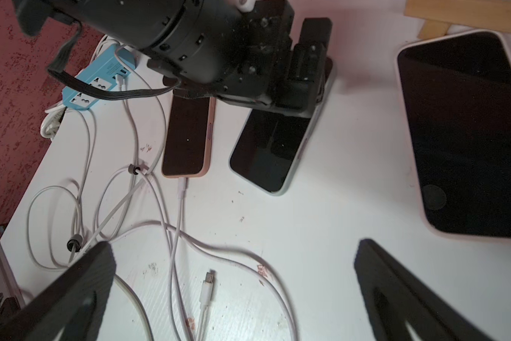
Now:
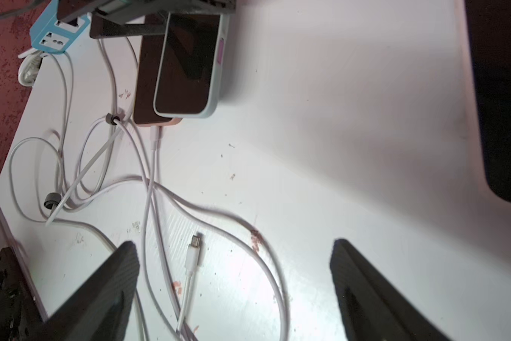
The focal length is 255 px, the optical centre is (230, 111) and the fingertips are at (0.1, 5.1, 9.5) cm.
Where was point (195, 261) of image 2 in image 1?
[208, 296]
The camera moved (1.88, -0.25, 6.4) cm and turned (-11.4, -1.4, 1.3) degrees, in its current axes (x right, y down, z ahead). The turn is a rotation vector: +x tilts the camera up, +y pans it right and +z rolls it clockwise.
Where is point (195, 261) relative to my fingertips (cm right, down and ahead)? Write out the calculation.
Match in image 1: (208, 296)
Lens distortion: small, but non-square pixels can throw off triangulation
Estimated depth ≈ 21.9 cm
Right of the camera ≈ -3.0 cm
Down from the camera ≈ 12.0 cm
From the fingertips = (right, down, depth) - fingertips = (-3.0, 12.0, 21.9) - (0.1, 5.1, 9.5) = (-3.1, 6.9, 12.4) cm
Between the fingers? no
